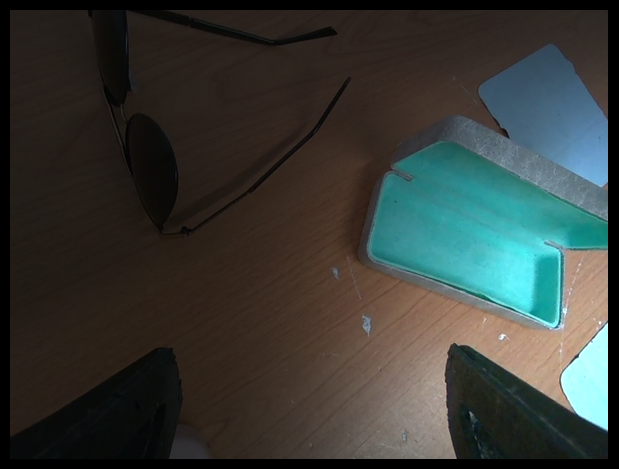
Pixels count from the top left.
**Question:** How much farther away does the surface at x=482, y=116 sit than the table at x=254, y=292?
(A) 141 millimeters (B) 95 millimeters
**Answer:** (B)

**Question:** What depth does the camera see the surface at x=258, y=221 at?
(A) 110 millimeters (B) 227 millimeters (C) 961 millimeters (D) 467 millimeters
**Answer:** (B)

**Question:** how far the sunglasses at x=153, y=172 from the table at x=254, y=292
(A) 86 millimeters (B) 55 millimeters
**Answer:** (A)

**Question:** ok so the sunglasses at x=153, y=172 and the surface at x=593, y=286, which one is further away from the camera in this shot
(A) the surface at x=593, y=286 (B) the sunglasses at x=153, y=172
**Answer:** (A)

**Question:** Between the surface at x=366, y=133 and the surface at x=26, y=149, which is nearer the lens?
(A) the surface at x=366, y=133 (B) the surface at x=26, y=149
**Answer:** (B)

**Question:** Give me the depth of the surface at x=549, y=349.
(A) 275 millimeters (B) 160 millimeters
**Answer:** (A)

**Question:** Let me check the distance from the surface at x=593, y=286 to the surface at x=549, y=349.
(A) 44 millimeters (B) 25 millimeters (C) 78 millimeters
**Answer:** (C)

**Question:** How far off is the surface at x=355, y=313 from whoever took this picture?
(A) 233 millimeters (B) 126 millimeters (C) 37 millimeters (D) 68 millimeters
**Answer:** (A)

